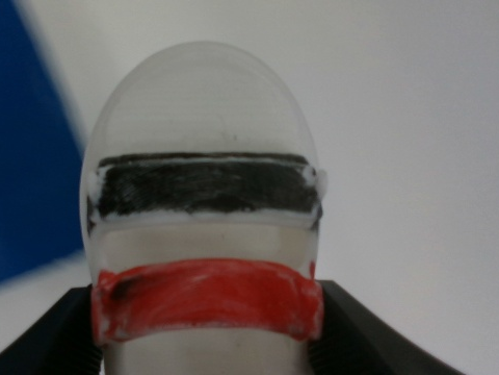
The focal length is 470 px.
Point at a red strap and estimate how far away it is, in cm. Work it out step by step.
Location: (200, 293)
Opposite edges: (206, 259), (207, 327)
Apparent size = sqrt((207 - 206)**2 + (327 - 259)**2) = 68 px
Actual size ~ 1.2 cm
Depth = focal length * actual size / apparent size = 470 * 1.2 / 68 = 8.3 cm
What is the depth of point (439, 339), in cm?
25.0
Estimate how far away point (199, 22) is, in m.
0.22
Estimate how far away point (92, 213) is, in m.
0.09
